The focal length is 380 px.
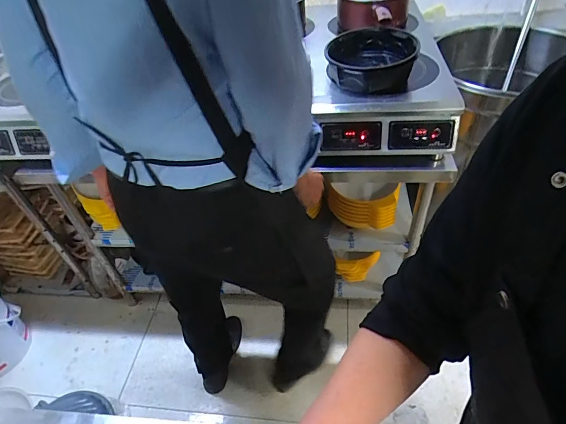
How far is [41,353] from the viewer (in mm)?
1457

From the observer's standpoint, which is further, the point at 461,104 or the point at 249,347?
the point at 249,347

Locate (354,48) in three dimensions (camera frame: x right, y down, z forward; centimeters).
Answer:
(18.4, -42.0, 96.7)

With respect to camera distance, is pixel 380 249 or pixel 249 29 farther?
pixel 380 249

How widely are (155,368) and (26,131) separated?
0.911 meters

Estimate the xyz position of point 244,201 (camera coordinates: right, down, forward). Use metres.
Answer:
(-0.062, -0.017, 0.610)

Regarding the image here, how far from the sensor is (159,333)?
1.519 metres

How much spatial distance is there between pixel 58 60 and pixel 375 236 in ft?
3.082

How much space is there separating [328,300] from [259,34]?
82.0 cm

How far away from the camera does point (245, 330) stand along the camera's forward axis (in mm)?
1609

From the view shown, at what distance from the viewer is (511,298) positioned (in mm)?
262

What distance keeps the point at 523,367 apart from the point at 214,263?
0.536 m

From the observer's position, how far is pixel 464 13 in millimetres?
1303

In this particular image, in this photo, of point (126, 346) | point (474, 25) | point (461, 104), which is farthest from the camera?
point (126, 346)

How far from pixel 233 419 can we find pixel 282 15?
121.7 cm

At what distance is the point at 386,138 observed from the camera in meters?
0.892

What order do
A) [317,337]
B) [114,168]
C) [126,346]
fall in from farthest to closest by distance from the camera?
1. [126,346]
2. [317,337]
3. [114,168]

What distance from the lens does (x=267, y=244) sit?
0.734 metres

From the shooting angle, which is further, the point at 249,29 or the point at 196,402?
the point at 196,402

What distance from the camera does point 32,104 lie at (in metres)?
0.724

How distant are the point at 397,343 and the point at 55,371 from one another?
147.6 cm

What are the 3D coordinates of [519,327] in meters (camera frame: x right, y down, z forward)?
(0.157, 0.077, 0.251)

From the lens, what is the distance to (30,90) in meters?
0.700
